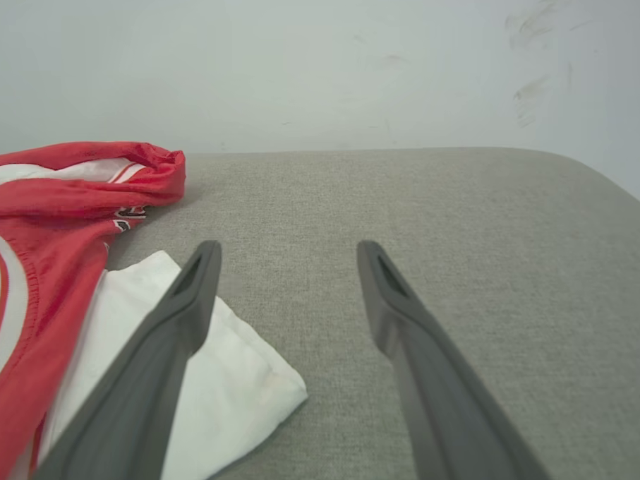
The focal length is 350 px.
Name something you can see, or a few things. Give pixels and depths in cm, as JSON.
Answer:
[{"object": "pale wall", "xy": [259, 51], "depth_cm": 48.2}]

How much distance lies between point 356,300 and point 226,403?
0.305ft

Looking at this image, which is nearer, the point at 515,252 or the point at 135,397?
the point at 135,397

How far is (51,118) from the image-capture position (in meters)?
0.524

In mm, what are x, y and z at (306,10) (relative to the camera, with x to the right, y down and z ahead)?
(-18, -312, 455)

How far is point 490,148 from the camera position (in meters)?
0.434

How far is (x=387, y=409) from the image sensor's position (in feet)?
0.543

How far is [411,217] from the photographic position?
0.931ft

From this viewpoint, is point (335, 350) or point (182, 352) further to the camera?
point (335, 350)

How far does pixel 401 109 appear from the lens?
543mm

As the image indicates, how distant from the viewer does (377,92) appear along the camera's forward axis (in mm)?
526

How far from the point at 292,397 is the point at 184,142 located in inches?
20.08

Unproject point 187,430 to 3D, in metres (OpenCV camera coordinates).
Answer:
(-0.060, 0.087, 0.152)

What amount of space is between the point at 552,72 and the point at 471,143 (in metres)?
0.143

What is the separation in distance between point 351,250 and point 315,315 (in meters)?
0.064

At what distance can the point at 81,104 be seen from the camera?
1.685ft

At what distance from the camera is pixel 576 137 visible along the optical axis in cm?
58.0

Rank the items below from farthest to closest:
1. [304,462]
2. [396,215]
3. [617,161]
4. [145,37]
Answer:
[617,161] > [145,37] > [396,215] > [304,462]
